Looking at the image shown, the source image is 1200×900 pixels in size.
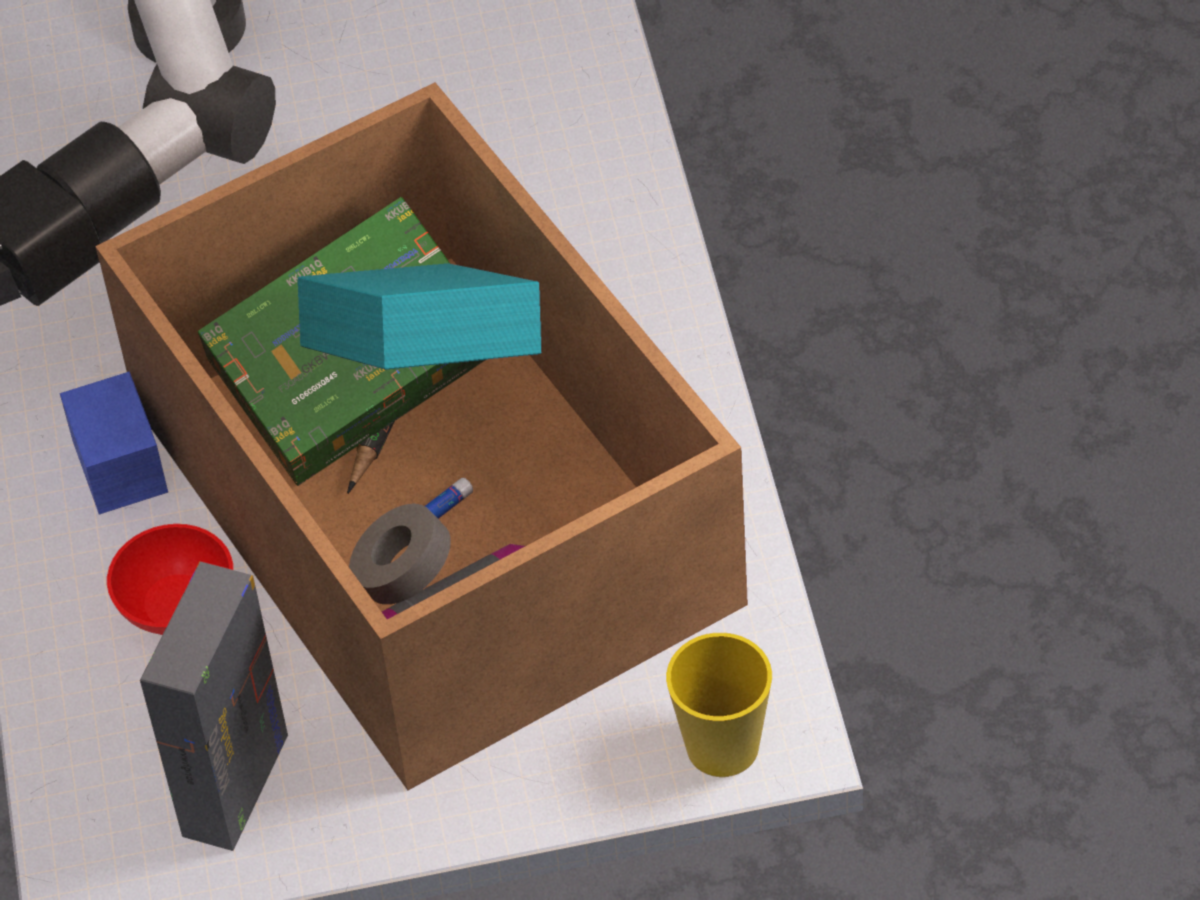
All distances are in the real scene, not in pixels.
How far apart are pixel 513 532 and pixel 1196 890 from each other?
91.4 centimetres

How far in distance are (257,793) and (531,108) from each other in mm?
617

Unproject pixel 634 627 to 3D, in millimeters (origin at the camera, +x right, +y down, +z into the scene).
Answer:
(22, 114, 2386)

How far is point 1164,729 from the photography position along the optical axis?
3236 millimetres

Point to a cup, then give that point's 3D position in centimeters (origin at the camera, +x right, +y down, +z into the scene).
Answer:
(720,700), at (7.7, 16.1, 237.6)

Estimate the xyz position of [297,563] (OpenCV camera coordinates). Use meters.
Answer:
(-0.191, 0.072, 2.345)

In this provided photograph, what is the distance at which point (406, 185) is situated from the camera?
8.393ft

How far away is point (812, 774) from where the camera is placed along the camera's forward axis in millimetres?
2361

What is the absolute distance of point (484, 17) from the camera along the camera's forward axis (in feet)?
9.152

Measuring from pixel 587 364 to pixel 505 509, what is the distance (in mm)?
115

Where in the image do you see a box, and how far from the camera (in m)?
[215, 705], 2.250 m

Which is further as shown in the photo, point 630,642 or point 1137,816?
point 1137,816

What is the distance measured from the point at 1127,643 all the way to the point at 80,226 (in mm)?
1170

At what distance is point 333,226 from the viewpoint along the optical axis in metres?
2.545

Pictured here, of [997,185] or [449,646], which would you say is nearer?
[449,646]

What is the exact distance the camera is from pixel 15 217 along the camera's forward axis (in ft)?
8.290

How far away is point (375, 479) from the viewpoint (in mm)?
2522

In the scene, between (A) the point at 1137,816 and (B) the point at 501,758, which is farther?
(A) the point at 1137,816

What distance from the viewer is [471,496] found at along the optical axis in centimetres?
250.8
